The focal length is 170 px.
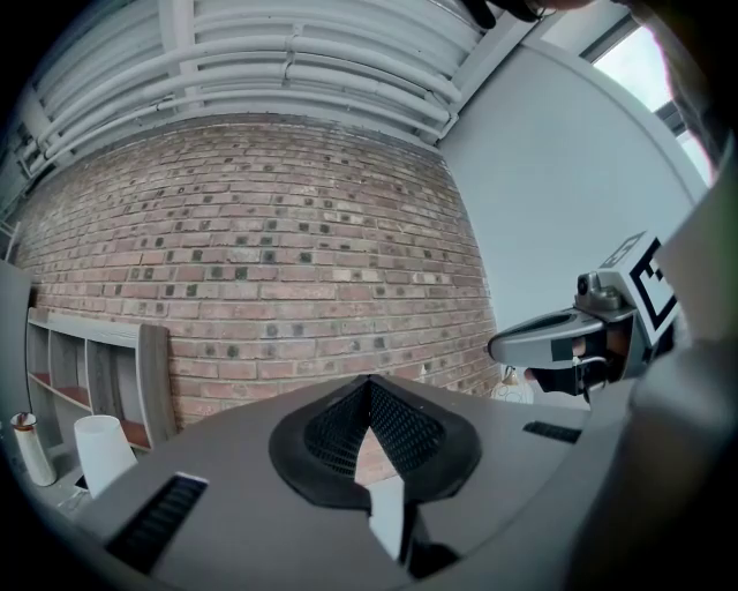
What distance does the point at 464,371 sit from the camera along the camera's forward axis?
673 millimetres

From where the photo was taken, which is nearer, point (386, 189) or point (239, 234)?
point (239, 234)

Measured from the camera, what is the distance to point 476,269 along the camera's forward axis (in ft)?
2.82

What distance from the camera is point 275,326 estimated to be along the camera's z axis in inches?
18.59

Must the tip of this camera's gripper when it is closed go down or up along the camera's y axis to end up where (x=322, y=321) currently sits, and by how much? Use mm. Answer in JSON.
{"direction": "down", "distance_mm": 32}

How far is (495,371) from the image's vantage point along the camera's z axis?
29.42 inches

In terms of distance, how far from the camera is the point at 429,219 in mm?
815

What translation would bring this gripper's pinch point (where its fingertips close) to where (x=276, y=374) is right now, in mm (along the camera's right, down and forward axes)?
(-271, 179, 331)

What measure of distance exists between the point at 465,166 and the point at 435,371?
1.29 m

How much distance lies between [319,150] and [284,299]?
2.445 ft

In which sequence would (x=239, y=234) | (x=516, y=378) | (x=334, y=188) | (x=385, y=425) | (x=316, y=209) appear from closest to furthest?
(x=385, y=425), (x=516, y=378), (x=239, y=234), (x=316, y=209), (x=334, y=188)

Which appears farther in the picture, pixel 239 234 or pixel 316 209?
pixel 316 209

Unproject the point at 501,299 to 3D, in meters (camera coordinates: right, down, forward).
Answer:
(0.713, 0.031, 0.799)

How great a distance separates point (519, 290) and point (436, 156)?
110.0cm

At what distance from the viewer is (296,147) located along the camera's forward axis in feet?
2.15

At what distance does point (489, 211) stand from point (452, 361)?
2.828 feet

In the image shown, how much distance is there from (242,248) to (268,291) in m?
0.17

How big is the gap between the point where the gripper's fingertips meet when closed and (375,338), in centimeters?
47.1

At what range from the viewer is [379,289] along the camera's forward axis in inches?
24.44

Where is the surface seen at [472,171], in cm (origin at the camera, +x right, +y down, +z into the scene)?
(68.9, -80.8, 90.7)

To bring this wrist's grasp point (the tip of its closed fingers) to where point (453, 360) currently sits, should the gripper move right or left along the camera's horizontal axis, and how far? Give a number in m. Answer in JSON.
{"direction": "right", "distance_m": 0.355}

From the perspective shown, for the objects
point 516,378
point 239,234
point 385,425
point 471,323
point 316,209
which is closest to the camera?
point 385,425

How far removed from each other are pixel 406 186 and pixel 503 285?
737 millimetres

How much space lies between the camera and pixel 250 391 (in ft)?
1.32

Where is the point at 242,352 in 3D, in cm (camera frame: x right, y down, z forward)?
(-35.7, 16.8, 42.2)

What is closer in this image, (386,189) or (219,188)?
(219,188)

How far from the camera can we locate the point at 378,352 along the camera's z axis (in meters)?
0.56
